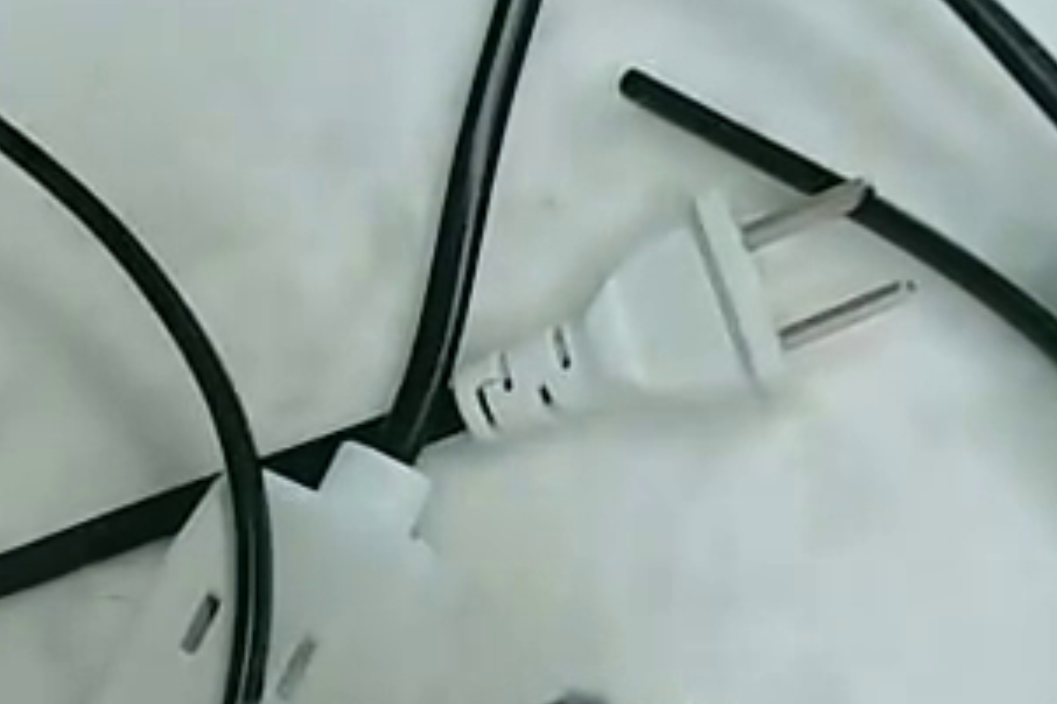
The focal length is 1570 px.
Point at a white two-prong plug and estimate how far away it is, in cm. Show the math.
Location: (687, 330)
Edge pixels: (633, 256), (730, 398)
Span in the image = sqrt((730 - 633)^2 + (398 - 256)^2) = 172 px
Actual span ≈ 1.9 cm
Distance from the camera = focal length * actual span / span in the image = 1570 * 1.9 / 172 = 17.3 cm
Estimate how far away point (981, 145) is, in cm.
18.4
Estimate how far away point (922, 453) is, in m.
0.179
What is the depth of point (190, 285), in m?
0.194
